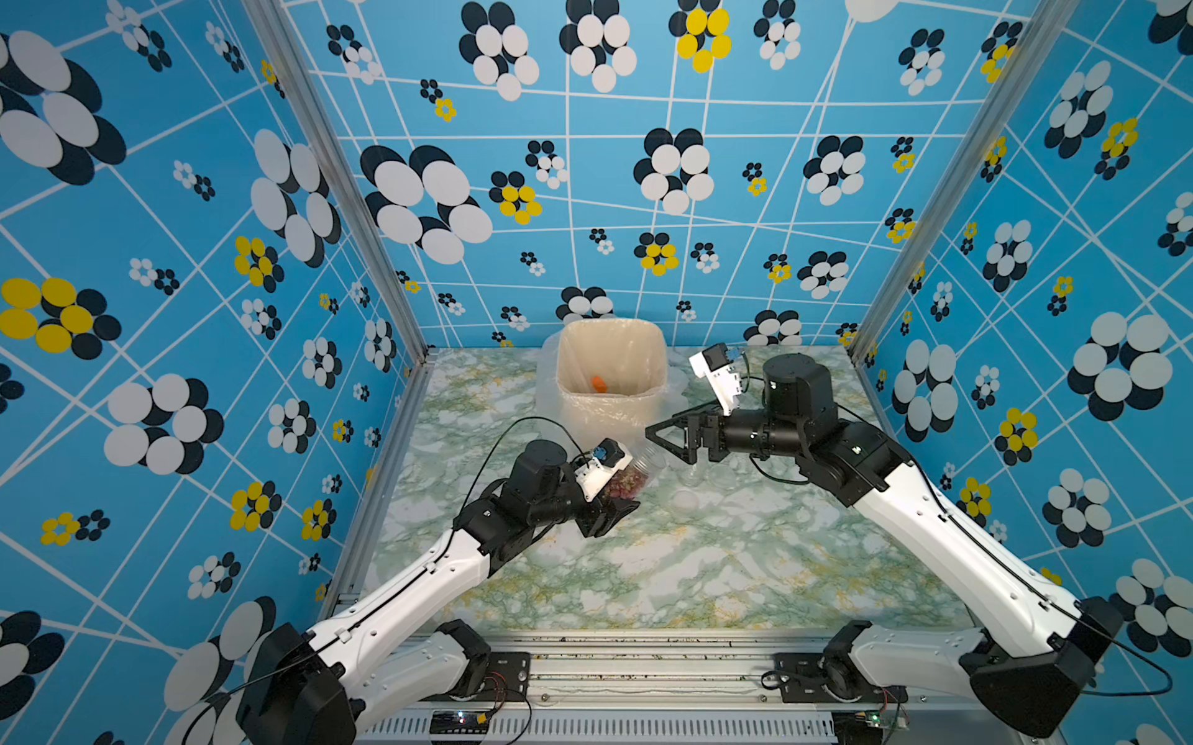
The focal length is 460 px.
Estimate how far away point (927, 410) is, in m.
0.992
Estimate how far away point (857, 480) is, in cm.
46.6
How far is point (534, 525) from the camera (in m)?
0.596
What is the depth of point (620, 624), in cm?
80.9
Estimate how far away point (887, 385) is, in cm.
115.1
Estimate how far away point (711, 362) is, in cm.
59.3
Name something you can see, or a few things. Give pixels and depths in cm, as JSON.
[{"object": "clear jar lid", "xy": [684, 500], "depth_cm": 96.0}]
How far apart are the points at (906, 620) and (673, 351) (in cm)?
75.7
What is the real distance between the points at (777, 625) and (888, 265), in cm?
82.6
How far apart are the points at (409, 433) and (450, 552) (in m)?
0.639
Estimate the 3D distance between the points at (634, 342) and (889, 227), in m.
0.609
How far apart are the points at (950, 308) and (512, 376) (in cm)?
99.0
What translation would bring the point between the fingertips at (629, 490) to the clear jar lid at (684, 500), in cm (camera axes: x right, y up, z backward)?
12.5, -6.4, -20.6
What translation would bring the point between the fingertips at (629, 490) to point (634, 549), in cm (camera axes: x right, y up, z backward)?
1.6, -14.5, -14.2
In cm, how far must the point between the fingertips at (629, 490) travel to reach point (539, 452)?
21.3
